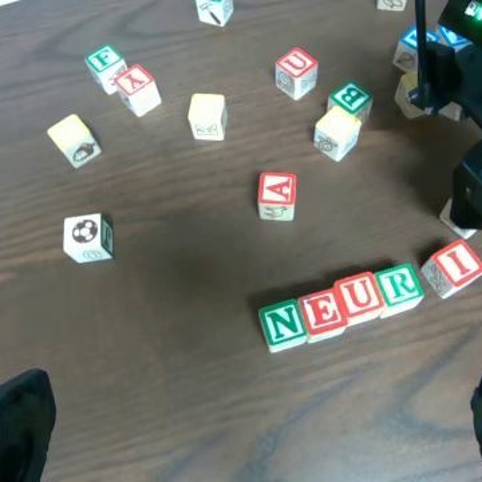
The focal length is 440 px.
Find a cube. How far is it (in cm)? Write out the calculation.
Pixel: (87, 232)
Edge pixels: (63, 241), (111, 235)
Size in pixels = sqrt((111 - 63)^2 + (241 - 235)^2) = 48 px
Actual size ≈ 3.7 cm
Distance = focal length * actual size / size in pixels = 440 * 3.7 / 48 = 33.9 cm
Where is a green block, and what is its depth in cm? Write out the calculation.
Pixel: (280, 319)
Edge pixels: (276, 305), (289, 347)
Size in pixels = sqrt((289 - 276)^2 + (347 - 305)^2) = 44 px
Actual size ≈ 3.2 cm
Distance = focal length * actual size / size in pixels = 440 * 3.2 / 44 = 32.0 cm
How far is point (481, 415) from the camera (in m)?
0.09
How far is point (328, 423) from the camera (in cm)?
31.6
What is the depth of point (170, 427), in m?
0.32
